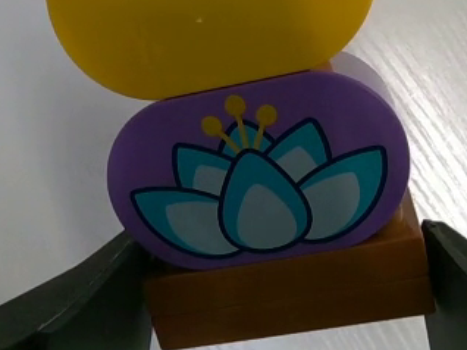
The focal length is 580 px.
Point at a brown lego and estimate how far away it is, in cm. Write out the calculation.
Pixel: (372, 281)
Endpoints: (156, 331), (424, 252)
Apparent size = sqrt((424 - 156)^2 + (331 - 252)^2) = 279 px
True size ≈ 6.2 cm
Depth = focal length * true size / apparent size = 580 * 6.2 / 279 = 12.9 cm
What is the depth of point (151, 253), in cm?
12.7
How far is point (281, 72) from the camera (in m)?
0.111
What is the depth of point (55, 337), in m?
0.081
